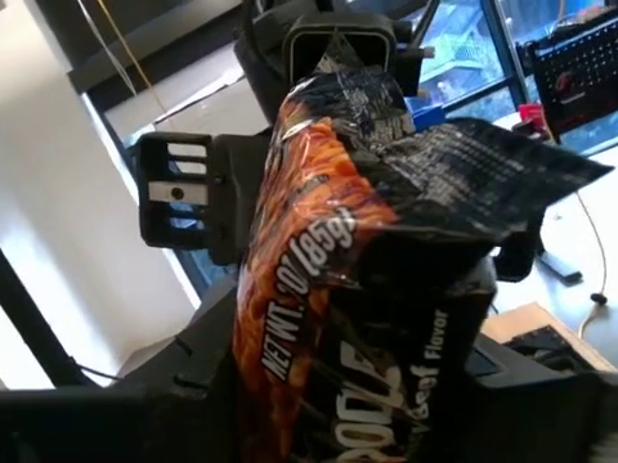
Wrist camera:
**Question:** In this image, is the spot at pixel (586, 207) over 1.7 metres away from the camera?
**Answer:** Yes.

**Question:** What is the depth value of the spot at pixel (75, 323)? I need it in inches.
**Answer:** Approx. 140.4 inches.

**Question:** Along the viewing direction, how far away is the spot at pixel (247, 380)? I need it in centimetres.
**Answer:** Approx. 7.3 centimetres.

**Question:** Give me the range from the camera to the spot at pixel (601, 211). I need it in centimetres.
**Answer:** Approx. 280.0 centimetres.

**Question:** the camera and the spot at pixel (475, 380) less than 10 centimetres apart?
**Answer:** Yes.

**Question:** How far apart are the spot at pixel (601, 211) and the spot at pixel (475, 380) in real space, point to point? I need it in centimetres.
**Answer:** Approx. 330.5 centimetres.

